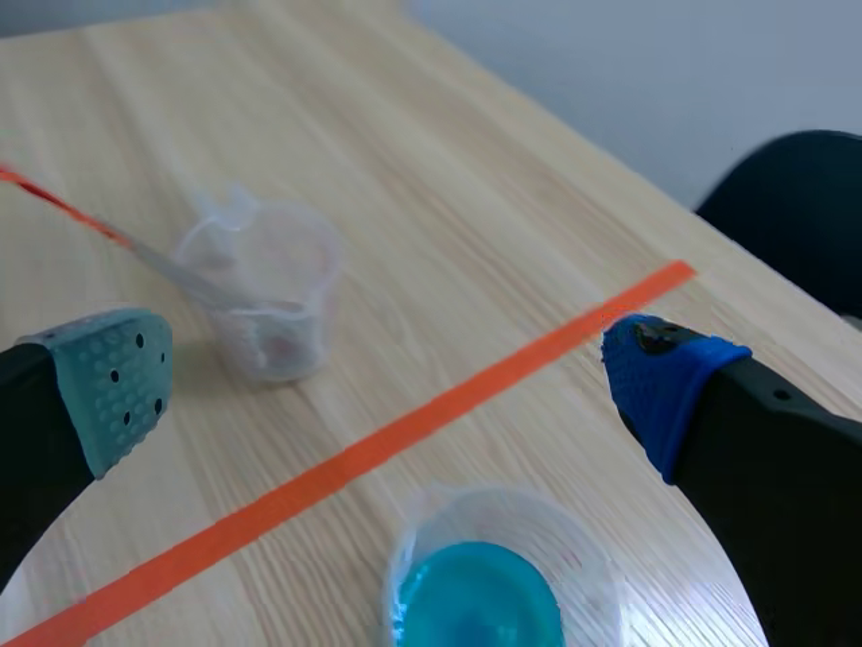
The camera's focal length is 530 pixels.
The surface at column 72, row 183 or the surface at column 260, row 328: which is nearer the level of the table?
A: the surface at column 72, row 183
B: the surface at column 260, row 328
A
